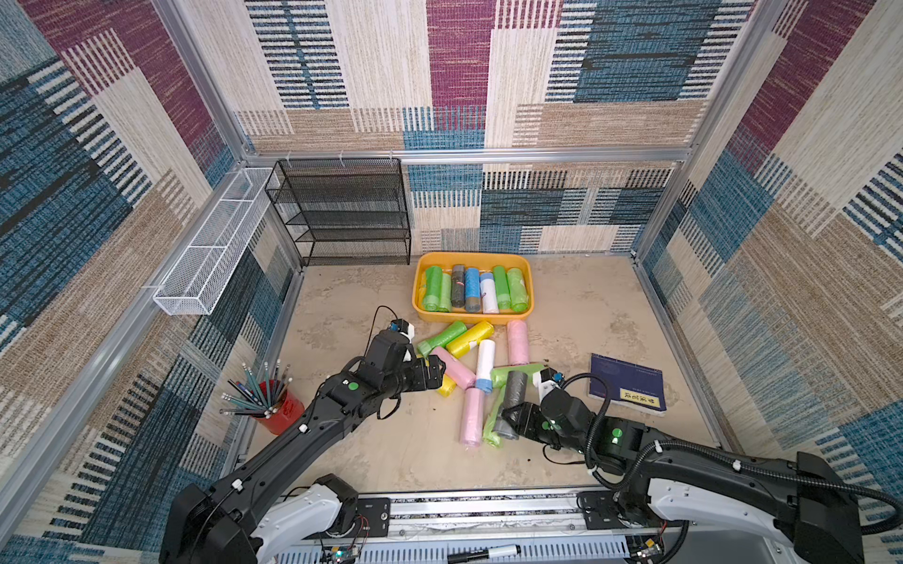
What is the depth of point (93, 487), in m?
0.559
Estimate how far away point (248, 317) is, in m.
0.973
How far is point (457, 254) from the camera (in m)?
1.239
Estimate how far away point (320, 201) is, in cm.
108.3
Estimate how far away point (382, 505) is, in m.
0.762
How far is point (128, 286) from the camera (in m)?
0.618
